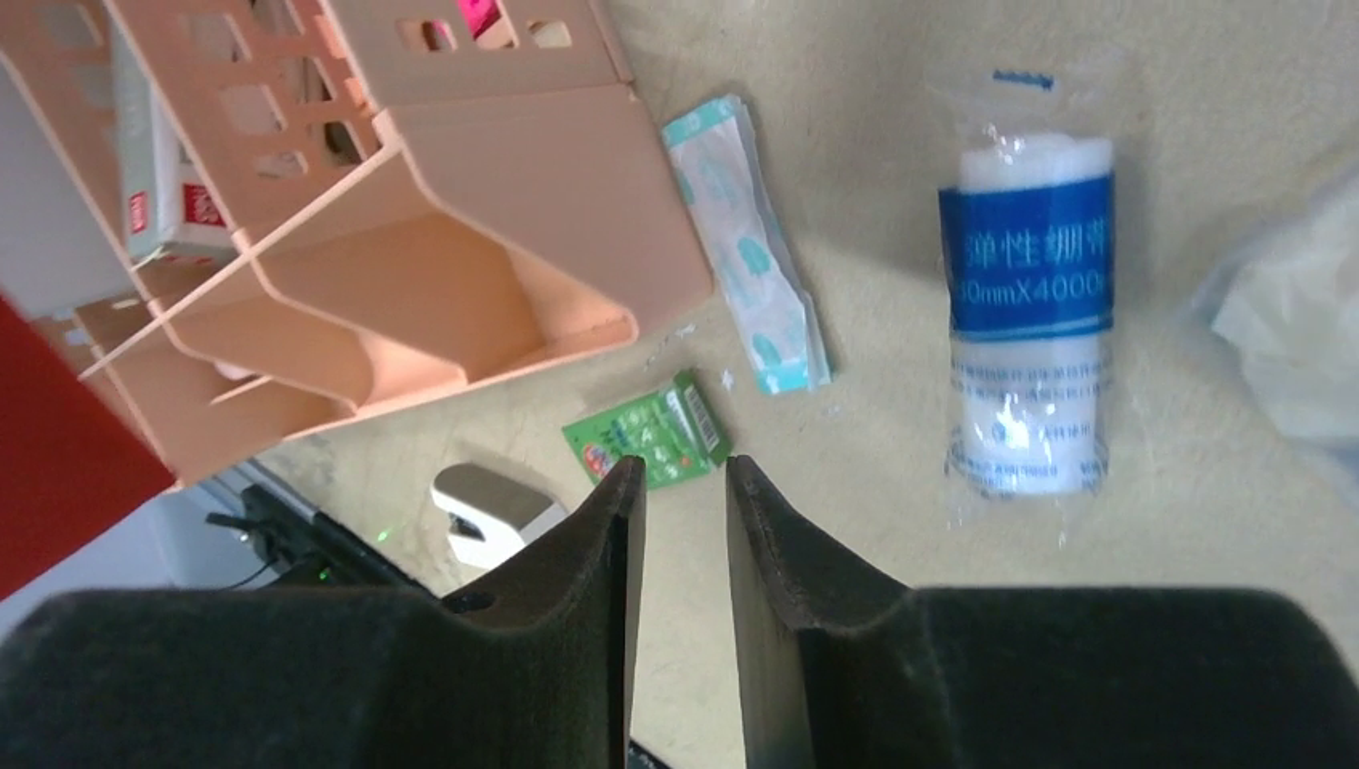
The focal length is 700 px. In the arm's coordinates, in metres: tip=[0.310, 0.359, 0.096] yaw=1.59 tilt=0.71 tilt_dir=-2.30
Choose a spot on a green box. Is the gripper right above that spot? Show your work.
Green box: at (662, 428)
Going straight down, the gripper lands at: (826, 353)
Gap right in the picture ≈ -0.049 m
Gap up in the picture ≈ -0.031 m
Picture right, in the arm's axes = (cos(yaw), sin(yaw)) = (cos(1.59), sin(1.59)) = (-0.019, 1.000)
Picture up, in the arm's axes = (-sin(yaw), cos(yaw)) = (-1.000, -0.019)
Move = gap right × picture right + gap up × picture up = -0.049 × (-0.019, 1.000) + (-0.031) × (-1.000, -0.019) = (0.032, -0.048) m
Target = tip + move = (0.310, 0.359) + (0.032, -0.048) = (0.342, 0.311) m
Distance to move = √(0.032² + (-0.048)²) = 0.058 m
Lined up (within 0.02 m)? 0.058 ≥ 0.02, so no
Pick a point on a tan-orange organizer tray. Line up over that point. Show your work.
Tan-orange organizer tray: at (460, 260)
Going straight down, the gripper lands at: (826, 353)
Gap right in the picture ≈ -0.128 m
Gap up in the picture ≈ 0.017 m
Picture right, in the arm's axes = (cos(yaw), sin(yaw)) = (cos(1.59), sin(1.59)) = (-0.019, 1.000)
Picture up, in the arm's axes = (-sin(yaw), cos(yaw)) = (-1.000, -0.019)
Move = gap right × picture right + gap up × picture up = -0.128 × (-0.019, 1.000) + 0.017 × (-1.000, -0.019) = (-0.015, -0.128) m
Target = tip + move = (0.310, 0.359) + (-0.015, -0.128) = (0.295, 0.231) m
Distance to move = √((-0.015)² + (-0.128)²) = 0.129 m
Lined up before moving (within 0.02 m)? 0.129 ≥ 0.02, so no
